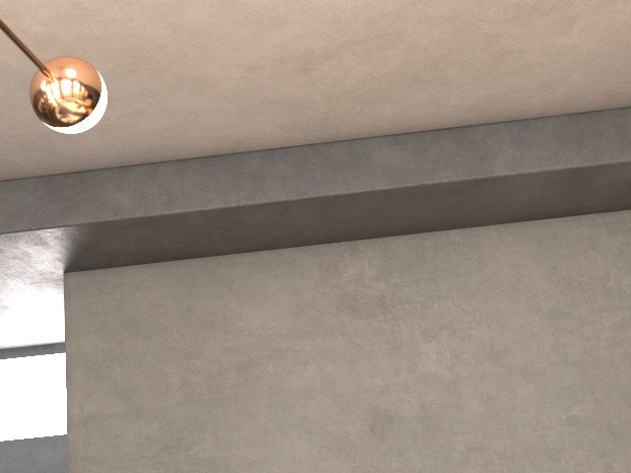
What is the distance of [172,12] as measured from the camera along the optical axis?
353cm

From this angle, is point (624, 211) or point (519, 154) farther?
point (624, 211)

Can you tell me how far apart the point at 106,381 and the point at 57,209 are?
1.08 metres

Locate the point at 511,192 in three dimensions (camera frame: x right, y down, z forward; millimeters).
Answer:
(1049, -232, 4835)

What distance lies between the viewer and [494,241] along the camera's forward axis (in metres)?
5.27

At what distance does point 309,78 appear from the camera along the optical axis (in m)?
4.10

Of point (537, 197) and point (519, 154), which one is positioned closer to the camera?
point (519, 154)

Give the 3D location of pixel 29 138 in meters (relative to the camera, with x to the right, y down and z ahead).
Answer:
(-1.38, -0.47, 4.38)

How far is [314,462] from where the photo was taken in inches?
193

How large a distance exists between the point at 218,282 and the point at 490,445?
1.82 m

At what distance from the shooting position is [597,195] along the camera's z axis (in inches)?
197

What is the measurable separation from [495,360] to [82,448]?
2.40 meters

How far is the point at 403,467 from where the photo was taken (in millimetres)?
4872

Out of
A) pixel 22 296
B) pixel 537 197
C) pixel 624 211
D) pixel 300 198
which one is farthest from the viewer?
pixel 22 296

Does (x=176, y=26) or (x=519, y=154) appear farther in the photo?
(x=519, y=154)

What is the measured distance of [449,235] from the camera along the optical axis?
17.4ft

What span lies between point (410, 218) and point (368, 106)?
2.94 feet

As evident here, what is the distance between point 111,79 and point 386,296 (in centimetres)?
208

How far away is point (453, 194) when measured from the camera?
478 cm

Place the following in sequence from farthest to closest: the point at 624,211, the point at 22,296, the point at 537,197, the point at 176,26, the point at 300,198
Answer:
the point at 22,296 → the point at 624,211 → the point at 537,197 → the point at 300,198 → the point at 176,26

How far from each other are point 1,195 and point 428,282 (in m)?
2.41

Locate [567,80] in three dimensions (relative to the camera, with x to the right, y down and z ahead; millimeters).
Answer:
(1201, -737, 4360)

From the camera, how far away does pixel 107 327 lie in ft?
17.2
